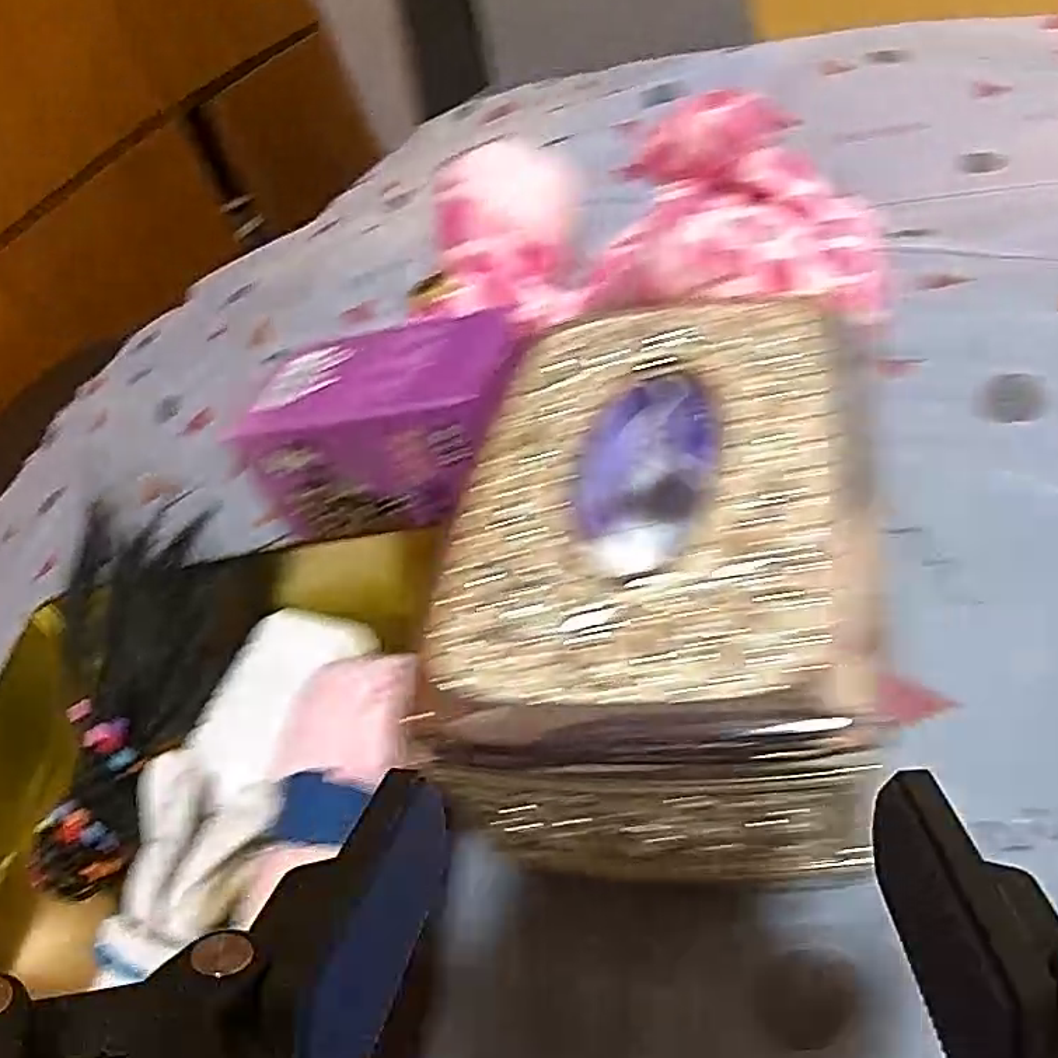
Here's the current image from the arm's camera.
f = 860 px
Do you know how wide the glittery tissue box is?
It measures about 11.1 centimetres.
